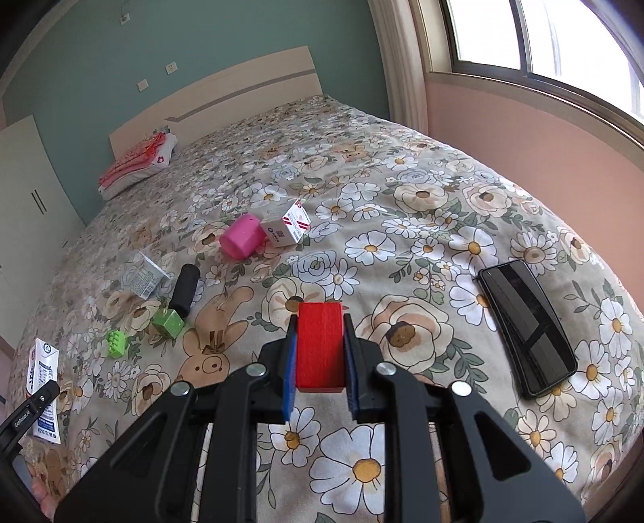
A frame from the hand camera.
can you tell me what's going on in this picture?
a black gripper holds a red block above a bed with a flowery cover, with a phone and several small objects scattered across it.
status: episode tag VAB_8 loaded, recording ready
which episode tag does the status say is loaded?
VAB_8
Depth-wise, how much farther is pixel <169, 172> than the phone located at <528, 326>? Reply in plain English.
94.7cm.
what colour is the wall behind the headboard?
muted green
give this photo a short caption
gripper at work over a floral bedspread
